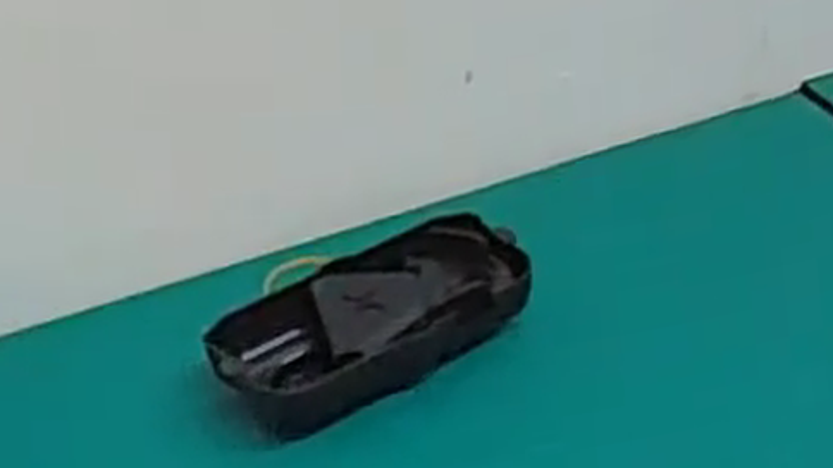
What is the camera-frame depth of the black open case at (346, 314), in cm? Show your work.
Edges: (233, 394), (523, 248)
Real size parallel to the image plane ≈ 11.1 cm
Apparent size = √((523 − 233)² + (394 − 248)²) = 325 px
Focal length ≈ 1350 px
Distance = focal length × real size / apparent size = 1350 × 11.1 / 325 = 46.1 cm
